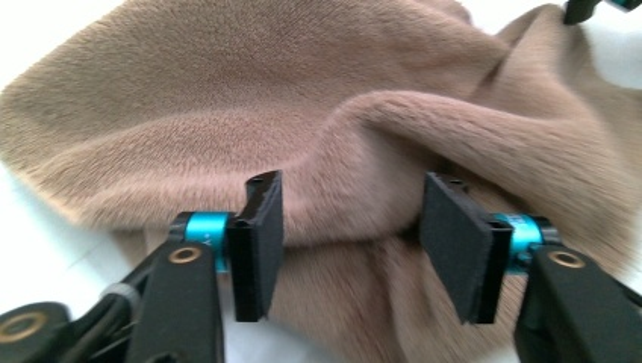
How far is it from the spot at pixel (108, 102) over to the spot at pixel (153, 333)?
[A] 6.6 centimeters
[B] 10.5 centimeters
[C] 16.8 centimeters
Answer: C
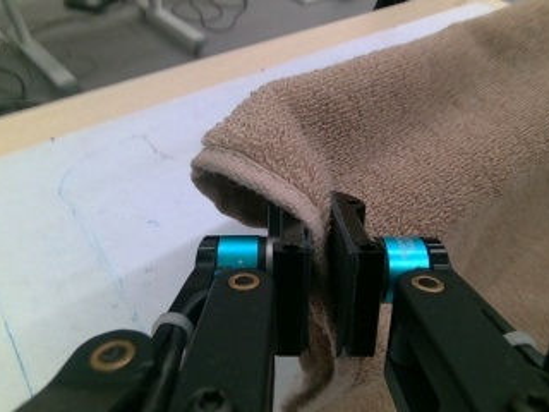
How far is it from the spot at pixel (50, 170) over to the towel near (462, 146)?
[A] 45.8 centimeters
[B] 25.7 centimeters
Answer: B
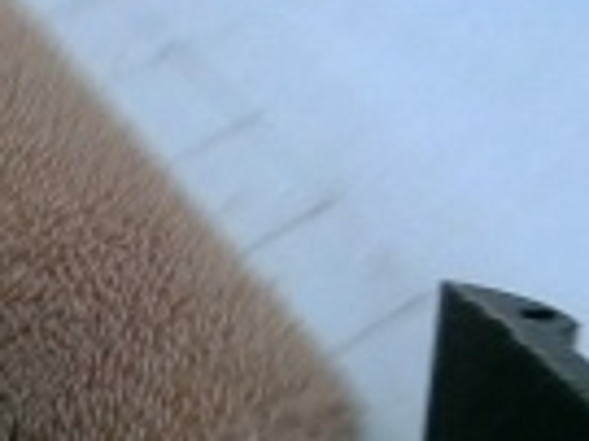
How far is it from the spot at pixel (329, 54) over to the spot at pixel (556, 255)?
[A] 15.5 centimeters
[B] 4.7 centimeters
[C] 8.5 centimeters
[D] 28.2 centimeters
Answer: B
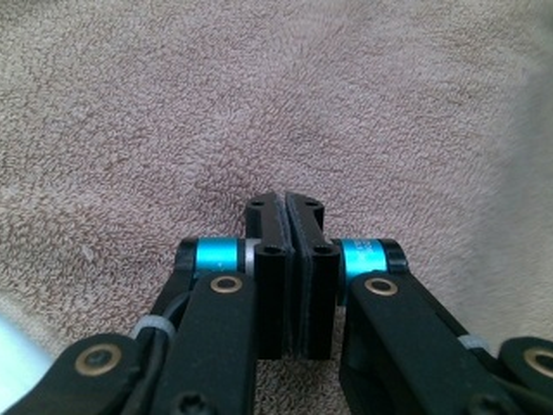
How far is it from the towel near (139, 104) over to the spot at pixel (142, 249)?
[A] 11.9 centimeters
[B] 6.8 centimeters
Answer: B
